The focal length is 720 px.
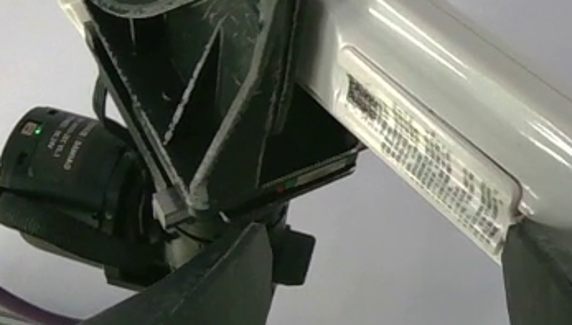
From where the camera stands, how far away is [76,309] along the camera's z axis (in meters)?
0.86

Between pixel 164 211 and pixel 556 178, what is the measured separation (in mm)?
129

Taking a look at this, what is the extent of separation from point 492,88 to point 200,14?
98 mm

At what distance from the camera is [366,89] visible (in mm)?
164

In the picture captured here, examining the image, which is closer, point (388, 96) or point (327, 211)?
point (388, 96)

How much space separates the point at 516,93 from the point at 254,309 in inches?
2.56

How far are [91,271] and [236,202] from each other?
652 millimetres

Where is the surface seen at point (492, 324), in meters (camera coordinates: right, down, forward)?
(0.230, 0.181, 0.776)

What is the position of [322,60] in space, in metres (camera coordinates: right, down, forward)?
(0.009, -0.025, 0.177)

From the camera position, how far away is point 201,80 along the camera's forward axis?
207 millimetres

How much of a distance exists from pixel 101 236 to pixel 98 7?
110mm

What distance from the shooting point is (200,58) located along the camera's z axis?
216mm

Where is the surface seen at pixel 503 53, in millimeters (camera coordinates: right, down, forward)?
(45, -23, 143)

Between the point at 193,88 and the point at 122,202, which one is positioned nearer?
the point at 193,88

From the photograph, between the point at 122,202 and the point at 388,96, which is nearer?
the point at 388,96

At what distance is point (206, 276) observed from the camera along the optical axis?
11.1 centimetres

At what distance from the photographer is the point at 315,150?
9.01 inches

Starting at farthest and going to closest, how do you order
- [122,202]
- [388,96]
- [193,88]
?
[122,202]
[193,88]
[388,96]

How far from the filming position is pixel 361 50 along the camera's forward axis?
0.532 feet

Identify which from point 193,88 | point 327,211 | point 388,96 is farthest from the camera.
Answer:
point 327,211

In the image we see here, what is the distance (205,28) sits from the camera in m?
0.21

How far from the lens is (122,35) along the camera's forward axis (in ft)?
0.81

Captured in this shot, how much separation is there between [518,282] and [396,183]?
0.61 meters
